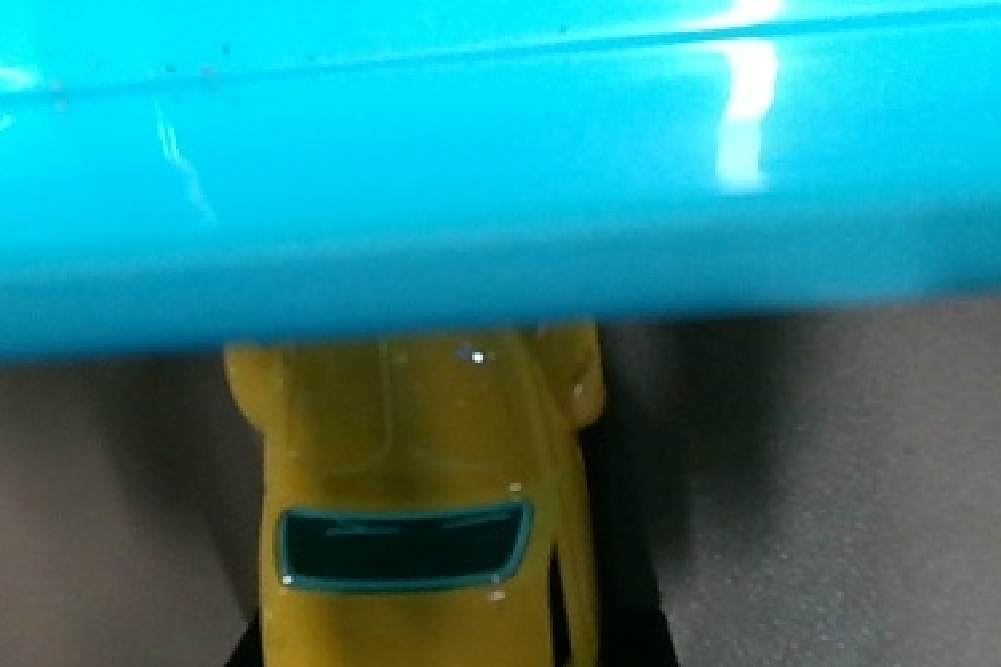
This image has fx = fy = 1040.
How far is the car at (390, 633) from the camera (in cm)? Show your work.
Actual size: about 4.1 cm
Endpoints: (263, 644), (599, 616)
Size in the image = sqrt((599 - 263)^2 + (644 - 616)^2) = 337 px
Depth = focal length * actual size / size in the image = 1040 * 4.1 / 337 = 12.7 cm
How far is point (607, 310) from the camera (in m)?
0.143
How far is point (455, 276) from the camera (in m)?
0.142
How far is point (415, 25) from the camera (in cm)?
13.4
